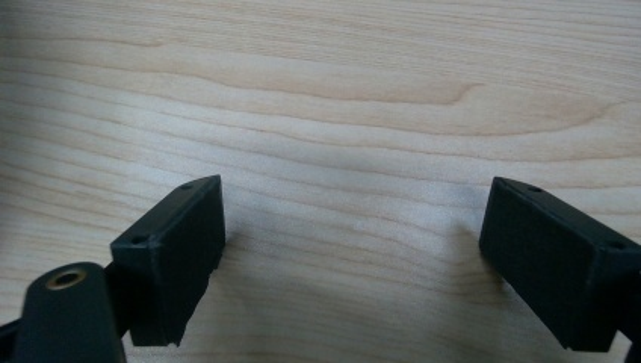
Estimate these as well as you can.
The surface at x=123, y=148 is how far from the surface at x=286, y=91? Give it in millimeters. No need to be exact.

64 mm

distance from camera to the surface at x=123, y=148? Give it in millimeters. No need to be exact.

119 mm

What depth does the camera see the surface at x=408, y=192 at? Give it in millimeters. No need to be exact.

111 mm

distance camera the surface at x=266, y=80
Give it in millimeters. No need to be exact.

134 mm

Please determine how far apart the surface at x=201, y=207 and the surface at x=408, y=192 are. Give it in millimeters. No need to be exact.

67 mm

